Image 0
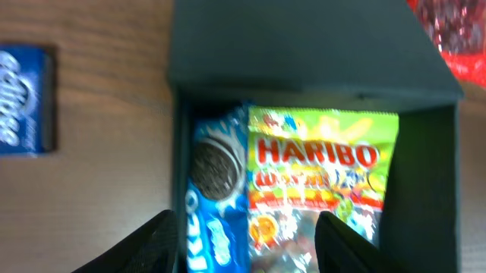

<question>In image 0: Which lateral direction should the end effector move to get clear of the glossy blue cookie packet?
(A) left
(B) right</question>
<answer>B</answer>
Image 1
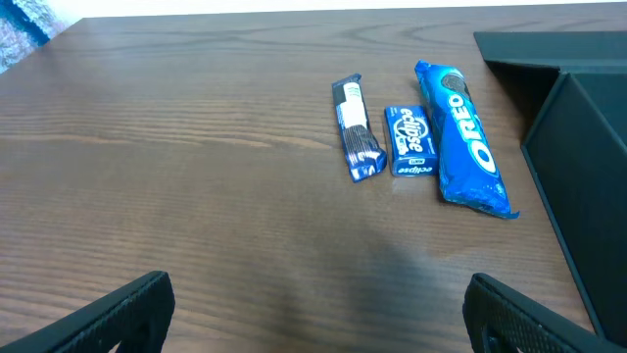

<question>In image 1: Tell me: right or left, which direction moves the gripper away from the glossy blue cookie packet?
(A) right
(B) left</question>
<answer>B</answer>
